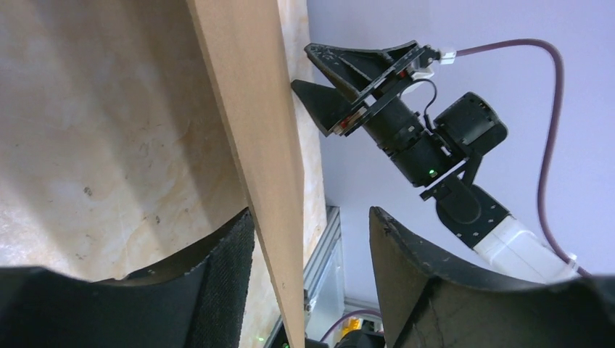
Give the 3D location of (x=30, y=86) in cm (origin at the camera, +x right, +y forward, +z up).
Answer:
(-13.6, 15.0, 4.2)

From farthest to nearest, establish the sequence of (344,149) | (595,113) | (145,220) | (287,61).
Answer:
(344,149) → (595,113) → (287,61) → (145,220)

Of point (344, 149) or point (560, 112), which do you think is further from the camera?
point (344, 149)

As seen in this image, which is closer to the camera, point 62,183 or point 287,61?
point 62,183

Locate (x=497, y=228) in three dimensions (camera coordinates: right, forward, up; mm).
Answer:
(199, 335, -59)

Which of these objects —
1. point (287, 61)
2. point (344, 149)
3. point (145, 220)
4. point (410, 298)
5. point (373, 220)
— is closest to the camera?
point (410, 298)

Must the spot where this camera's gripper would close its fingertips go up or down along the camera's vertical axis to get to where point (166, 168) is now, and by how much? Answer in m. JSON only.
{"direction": "up", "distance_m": 0.023}

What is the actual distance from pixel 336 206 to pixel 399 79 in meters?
0.375

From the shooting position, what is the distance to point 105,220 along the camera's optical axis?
19.1cm

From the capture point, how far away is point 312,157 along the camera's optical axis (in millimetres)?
516

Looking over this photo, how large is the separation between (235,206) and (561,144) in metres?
0.498

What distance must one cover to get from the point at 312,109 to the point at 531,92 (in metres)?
0.331

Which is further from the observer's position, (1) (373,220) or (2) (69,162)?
(2) (69,162)

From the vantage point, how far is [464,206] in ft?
1.135

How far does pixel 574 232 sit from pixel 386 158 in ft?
1.138

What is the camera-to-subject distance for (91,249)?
0.184m

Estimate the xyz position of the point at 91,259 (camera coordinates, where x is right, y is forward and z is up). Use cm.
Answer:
(-13.1, 18.4, -5.1)

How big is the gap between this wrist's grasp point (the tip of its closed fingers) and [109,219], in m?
0.134

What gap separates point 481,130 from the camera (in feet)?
1.134

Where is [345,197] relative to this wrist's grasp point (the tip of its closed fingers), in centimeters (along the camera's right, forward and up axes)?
(7.0, 51.8, -3.1)

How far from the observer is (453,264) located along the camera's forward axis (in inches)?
3.14

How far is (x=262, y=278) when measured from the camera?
0.390m

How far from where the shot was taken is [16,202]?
0.486 feet

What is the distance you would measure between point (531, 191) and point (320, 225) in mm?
369

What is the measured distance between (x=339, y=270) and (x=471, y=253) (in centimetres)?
28.3

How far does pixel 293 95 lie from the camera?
0.418m

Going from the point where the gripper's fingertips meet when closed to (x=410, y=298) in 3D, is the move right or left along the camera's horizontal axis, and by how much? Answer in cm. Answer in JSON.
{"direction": "right", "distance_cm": 2.7}
